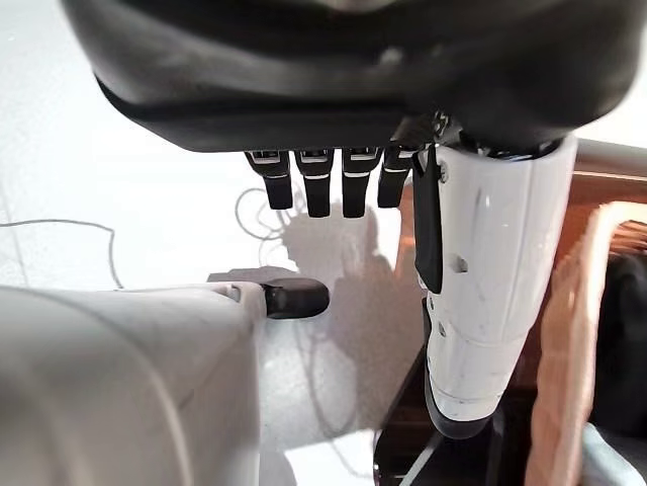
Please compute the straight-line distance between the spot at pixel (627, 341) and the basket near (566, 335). 3.0 cm
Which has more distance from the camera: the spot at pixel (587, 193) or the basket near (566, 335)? The spot at pixel (587, 193)
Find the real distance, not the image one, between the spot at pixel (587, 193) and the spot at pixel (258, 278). 42.4 cm
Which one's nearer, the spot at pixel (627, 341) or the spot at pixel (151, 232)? The spot at pixel (627, 341)
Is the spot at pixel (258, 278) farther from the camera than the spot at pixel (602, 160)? Yes
